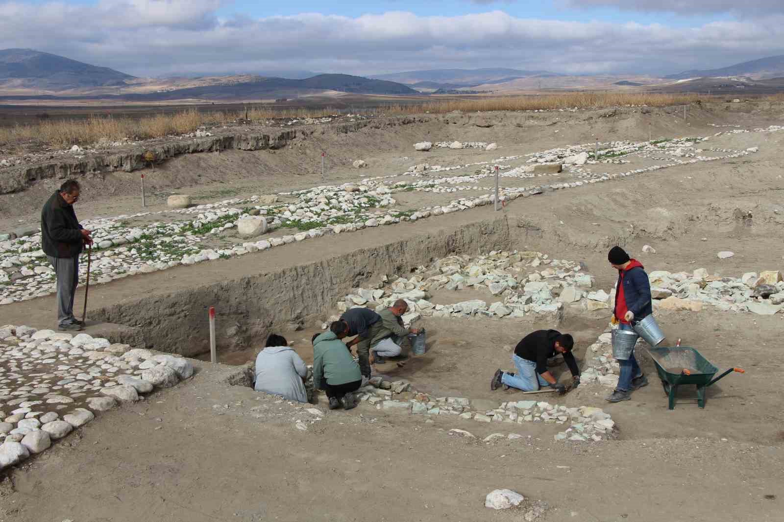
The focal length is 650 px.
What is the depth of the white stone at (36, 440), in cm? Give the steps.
Edges: (20, 442), (51, 442)
Physical span ≈ 22.1 cm
Span in the image = 51 − 20 = 31 px
Depth = focal length × physical span / span in the image = 650 × 22.1 / 31 = 463.4 cm
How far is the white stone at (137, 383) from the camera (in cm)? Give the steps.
Edges: (120, 375), (151, 391)
Physical span ≈ 31.2 cm
Span in the image = √((151 − 120)² + (391 − 375)²) = 35 px
Depth = focal length × physical span / span in the image = 650 × 31.2 / 35 = 579.4 cm
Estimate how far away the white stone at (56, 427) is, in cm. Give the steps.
Edges: (48, 421), (64, 436)
Physical span ≈ 17.1 cm
Span in the image = √((64 − 48)² + (436 − 421)²) = 22 px
Depth = focal length × physical span / span in the image = 650 × 17.1 / 22 = 505.2 cm
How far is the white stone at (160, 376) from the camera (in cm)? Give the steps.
Edges: (141, 376), (177, 376)
Physical span ≈ 33.1 cm
Span in the image = 177 − 141 = 36 px
Depth = focal length × physical span / span in the image = 650 × 33.1 / 36 = 597.6 cm
